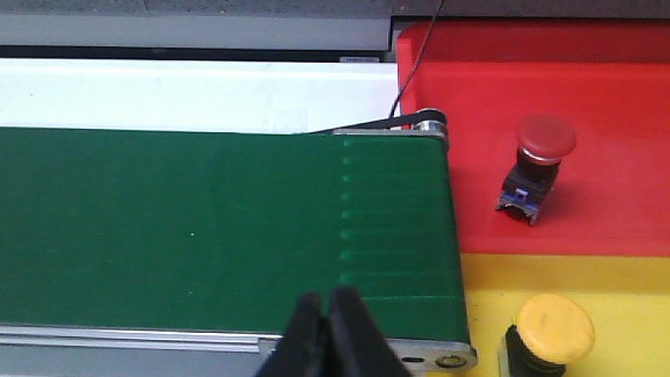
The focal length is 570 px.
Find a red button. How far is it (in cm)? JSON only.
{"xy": [546, 136], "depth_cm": 37.4}
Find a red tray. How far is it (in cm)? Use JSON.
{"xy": [620, 78], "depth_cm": 52.5}
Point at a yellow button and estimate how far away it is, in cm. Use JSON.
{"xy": [553, 326], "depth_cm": 29.3}
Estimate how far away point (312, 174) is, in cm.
37.0
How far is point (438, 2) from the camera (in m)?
0.492
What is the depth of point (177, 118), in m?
0.507
